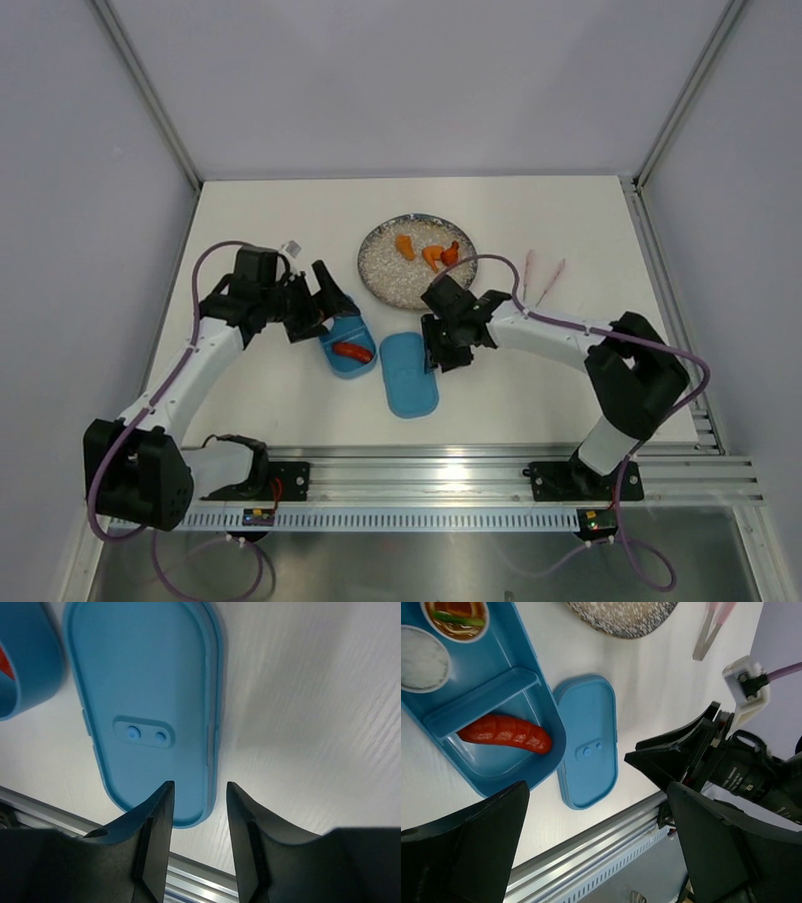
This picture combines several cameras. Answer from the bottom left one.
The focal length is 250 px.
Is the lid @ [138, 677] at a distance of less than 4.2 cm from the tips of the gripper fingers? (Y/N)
N
